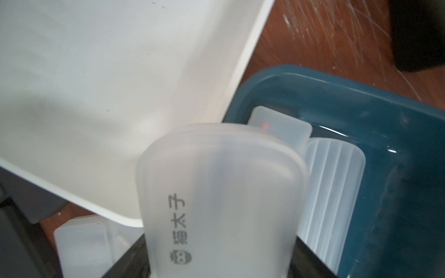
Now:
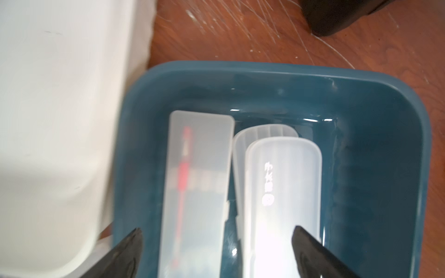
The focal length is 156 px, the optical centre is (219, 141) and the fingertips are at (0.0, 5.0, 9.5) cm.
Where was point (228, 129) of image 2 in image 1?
[304, 134]
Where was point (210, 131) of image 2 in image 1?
[287, 132]
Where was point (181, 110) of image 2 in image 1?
[265, 107]
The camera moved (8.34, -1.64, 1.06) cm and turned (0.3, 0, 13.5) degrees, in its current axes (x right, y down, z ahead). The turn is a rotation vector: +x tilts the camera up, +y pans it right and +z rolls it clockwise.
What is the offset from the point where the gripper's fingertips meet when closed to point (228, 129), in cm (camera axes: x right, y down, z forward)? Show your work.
Same point in image 1: (304, 134)
Lens distortion: small
Without the rotation = (304, 134) rotated by (-0.3, 0, -13.5) degrees = (300, 115)
Shift in x = 300 - 228 = 72 px
Pixels from centre = 300 - 219 = 81 px
Depth = (focal length * move right - pixels from centre * move ahead) / shift = (156 * 8.34 - 81 * 1.06) / 72 = (1301.04 - 85.86) / 72 = 1215.18 / 72 = 16.9 cm
Right of the camera = (x - centre x) * depth / focal length = (228 - 219) * 16.9 / 156 = 1.0 cm
Down from the camera = (y - centre y) * depth / focal length = (129 - 141) * 16.9 / 156 = -1.3 cm
From the fingertips = (right, down, depth) - fingertips = (1.0, -1.3, 16.9) - (0.0, 5.0, 9.5) = (1.0, -6.3, 7.4) cm
Between the fingers? no
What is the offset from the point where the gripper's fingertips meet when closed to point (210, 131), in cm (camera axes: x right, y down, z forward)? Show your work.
Same point in image 1: (287, 132)
Lens distortion: small
Without the rotation = (287, 132) rotated by (-0.3, 0, -13.5) degrees = (283, 117)
Shift in x = 283 - 210 = 73 px
Pixels from centre = 283 - 219 = 64 px
Depth = (focal length * move right - pixels from centre * move ahead) / shift = (156 * 8.34 - 64 * 1.06) / 73 = (1301.04 - 67.84) / 73 = 1233.2 / 73 = 16.9 cm
Right of the camera = (x - centre x) * depth / focal length = (210 - 219) * 16.9 / 156 = -1.0 cm
Down from the camera = (y - centre y) * depth / focal length = (131 - 141) * 16.9 / 156 = -1.1 cm
From the fingertips = (right, down, depth) - fingertips = (-1.0, -1.1, 16.9) - (0.0, 5.0, 9.5) = (-1.0, -6.1, 7.4) cm
Between the fingers? no
